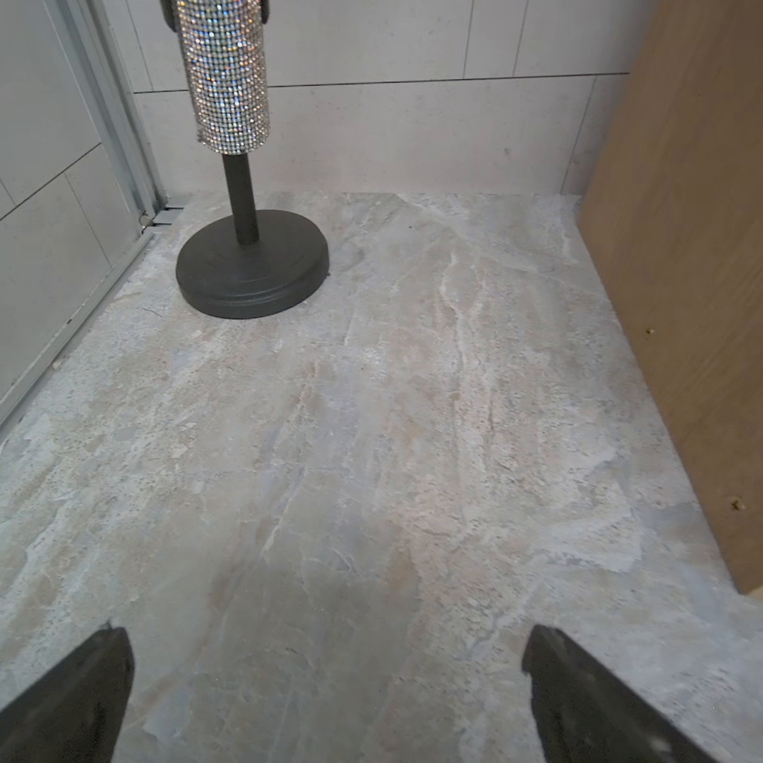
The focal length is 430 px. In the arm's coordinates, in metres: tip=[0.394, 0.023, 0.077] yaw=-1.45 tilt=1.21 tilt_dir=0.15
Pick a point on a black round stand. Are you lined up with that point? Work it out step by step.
Black round stand: at (252, 270)
Going straight down, the gripper lands at: (350, 697)
Gap right in the image ≈ -0.060 m
Gap up in the image ≈ 0.228 m
Image right, in the arm's axes = (cos(yaw), sin(yaw)) = (cos(-1.45), sin(-1.45)) = (0.121, -0.993)
Image up, in the arm's axes = (-sin(yaw), cos(yaw)) = (0.993, 0.121)
Move = gap right × image right + gap up × image up = -0.060 × (0.121, -0.993) + 0.228 × (0.993, 0.121) = (0.219, 0.087) m
Target = tip + move = (0.394, 0.023) + (0.219, 0.087) = (0.613, 0.110) m
Distance to move = √(0.219² + 0.087²) = 0.236 m
Lined up (within 0.02 m)? 0.236 ≥ 0.02, so no
